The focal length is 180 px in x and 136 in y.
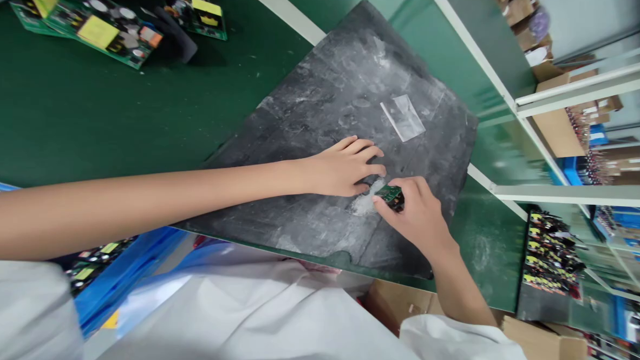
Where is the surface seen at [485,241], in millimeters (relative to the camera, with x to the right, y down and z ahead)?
(433, 213, 407)

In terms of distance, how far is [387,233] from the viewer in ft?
0.917

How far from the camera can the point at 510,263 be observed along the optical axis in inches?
18.07

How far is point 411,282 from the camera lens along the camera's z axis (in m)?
0.304

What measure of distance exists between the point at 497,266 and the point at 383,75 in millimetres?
684

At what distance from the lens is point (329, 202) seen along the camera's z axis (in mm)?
248

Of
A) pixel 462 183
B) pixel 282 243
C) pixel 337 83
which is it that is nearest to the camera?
pixel 282 243

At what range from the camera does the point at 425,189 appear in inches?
8.38

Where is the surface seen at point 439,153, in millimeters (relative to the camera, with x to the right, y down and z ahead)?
(256, -74, 343)

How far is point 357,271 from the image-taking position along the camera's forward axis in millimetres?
266

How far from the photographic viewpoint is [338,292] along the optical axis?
1.031ft

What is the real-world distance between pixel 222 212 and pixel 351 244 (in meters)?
0.178

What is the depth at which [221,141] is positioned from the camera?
209 mm

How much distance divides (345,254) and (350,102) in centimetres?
30.7

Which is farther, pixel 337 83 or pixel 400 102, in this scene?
pixel 400 102

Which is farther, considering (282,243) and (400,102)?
(400,102)

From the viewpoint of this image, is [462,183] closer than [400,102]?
No

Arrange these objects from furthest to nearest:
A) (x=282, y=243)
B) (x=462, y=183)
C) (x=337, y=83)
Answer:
(x=462, y=183), (x=337, y=83), (x=282, y=243)

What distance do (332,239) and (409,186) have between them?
0.142 m

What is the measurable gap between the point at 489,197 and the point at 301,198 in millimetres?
521

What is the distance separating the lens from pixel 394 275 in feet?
0.951

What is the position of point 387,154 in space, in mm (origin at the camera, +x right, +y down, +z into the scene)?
(118, -58, 292)

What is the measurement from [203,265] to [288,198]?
9.52 inches
